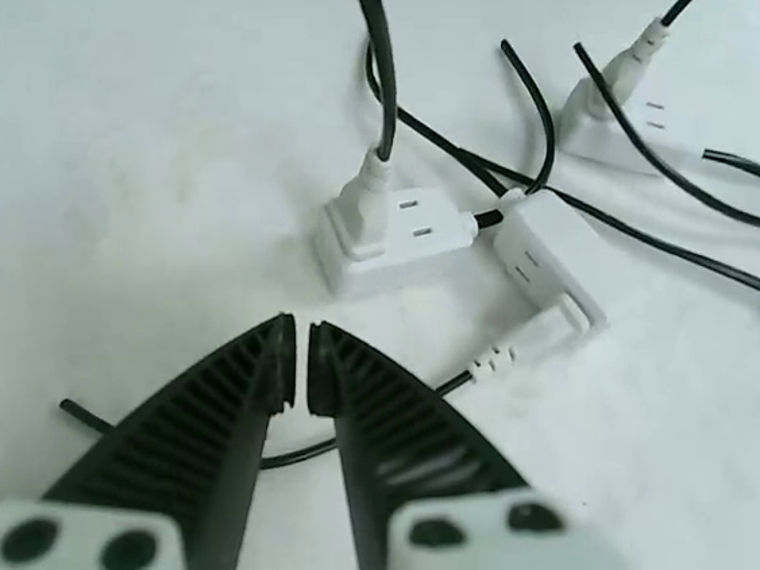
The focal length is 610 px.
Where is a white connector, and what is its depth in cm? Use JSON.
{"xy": [384, 239], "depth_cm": 19.4}
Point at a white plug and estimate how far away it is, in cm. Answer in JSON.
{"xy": [566, 269], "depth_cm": 19.3}
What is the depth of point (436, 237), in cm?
20.5
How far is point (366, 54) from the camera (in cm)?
27.5
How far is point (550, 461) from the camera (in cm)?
18.6
